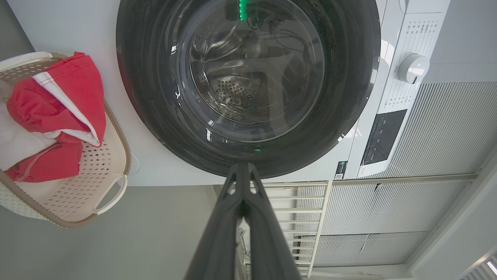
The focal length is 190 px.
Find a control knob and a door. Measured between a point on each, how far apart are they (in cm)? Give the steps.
Control knob: at (414, 68), depth: about 33.7 cm
Door: at (155, 97), depth: about 39.5 cm
Difference across the image: about 50.8 cm
Depth difference = 39.5 - 33.7 = 5.8 cm
Total distance = sqrt(difference across the image^2 + depth difference^2) = sqrt(50.8^2 + 5.8^2) = 51.1 cm
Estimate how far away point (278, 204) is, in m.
1.924
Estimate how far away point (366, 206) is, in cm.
185.3
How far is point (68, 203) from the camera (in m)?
0.399
